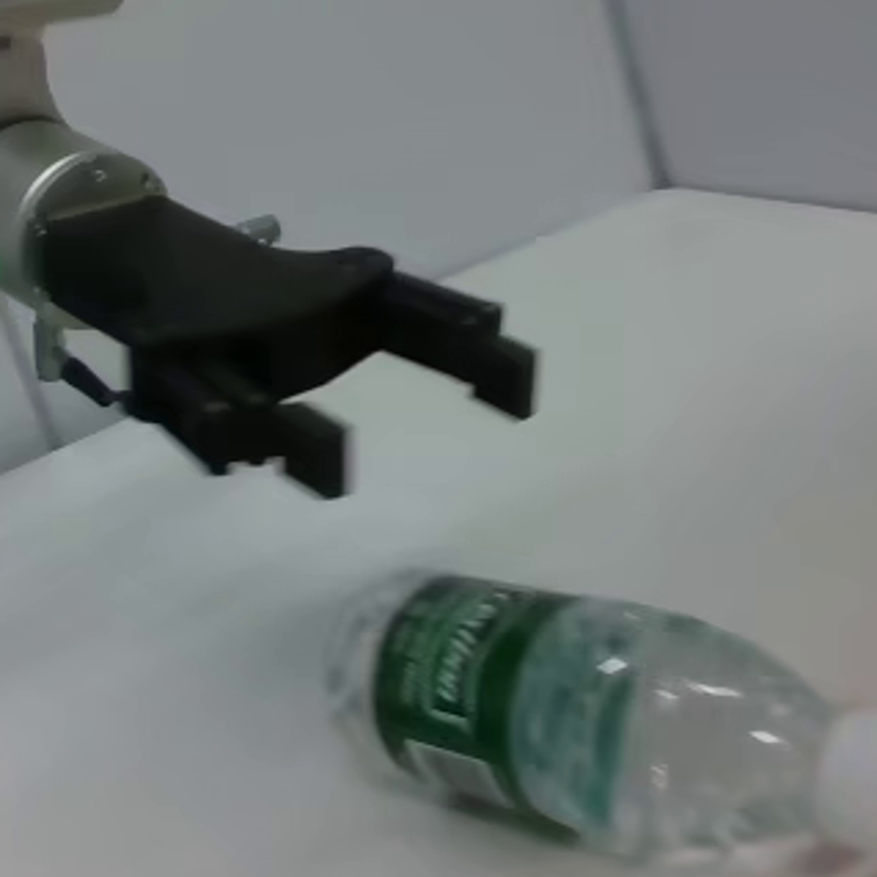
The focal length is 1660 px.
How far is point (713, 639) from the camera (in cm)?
41.6
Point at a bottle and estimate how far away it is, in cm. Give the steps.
Pixel: (636, 729)
Opposite edges: (610, 850), (673, 613)
Size in pixels = sqrt((673 - 610)^2 + (850 - 613)^2) = 245 px
True size: about 6.0 cm
Depth = focal length * true size / size in pixels = 1660 * 6.0 / 245 = 40.7 cm
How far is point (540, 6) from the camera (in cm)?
98.7
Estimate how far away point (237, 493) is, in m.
0.78
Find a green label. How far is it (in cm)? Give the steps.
Pixel: (457, 639)
Opposite edges: (466, 799), (477, 580)
Size in pixels = sqrt((477 - 466)^2 + (799 - 580)^2) = 219 px
True size: about 5.9 cm
Depth = focal length * true size / size in pixels = 1660 * 5.9 / 219 = 44.7 cm
